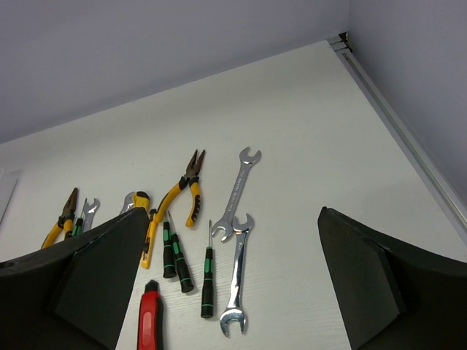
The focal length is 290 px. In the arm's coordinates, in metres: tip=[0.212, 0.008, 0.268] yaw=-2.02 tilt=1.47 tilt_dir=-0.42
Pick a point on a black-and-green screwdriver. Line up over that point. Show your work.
Black-and-green screwdriver: at (208, 286)
Where the gripper would land: (286, 309)
Gap right in the picture: about -0.102 m
Gap up in the picture: about 0.032 m
Picture right, in the arm's axes = (cos(yaw), sin(yaw)) = (cos(-2.02), sin(-2.02)) = (-0.434, -0.901)
Picture up, in the arm's axes = (-sin(yaw), cos(yaw)) = (0.901, -0.434)
Move = gap right * picture right + gap up * picture up = -0.102 * (-0.434, -0.901) + 0.032 * (0.901, -0.434) = (0.073, 0.078) m
Goal = tip + move = (0.212, 0.008) + (0.073, 0.078) = (0.285, 0.086) m
Distance to move = sqrt(0.073^2 + 0.078^2) = 0.107 m
Lined up already (within 0.02 m)? 0.107 >= 0.02, so no
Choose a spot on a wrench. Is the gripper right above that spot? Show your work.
Wrench: at (234, 313)
Where the gripper would land: (286, 309)
Gap right in the picture: about -0.067 m
Gap up in the picture: about -0.002 m
Picture right, in the arm's axes = (cos(yaw), sin(yaw)) = (cos(-2.02), sin(-2.02)) = (-0.434, -0.901)
Picture up, in the arm's axes = (-sin(yaw), cos(yaw)) = (0.901, -0.434)
Move = gap right * picture right + gap up * picture up = -0.067 * (-0.434, -0.901) + (-0.002) * (0.901, -0.434) = (0.027, 0.061) m
Goal = tip + move = (0.212, 0.008) + (0.027, 0.061) = (0.239, 0.069) m
Distance to move = sqrt(0.027^2 + 0.061^2) = 0.067 m
Lined up (within 0.02 m)? 0.067 >= 0.02, so no
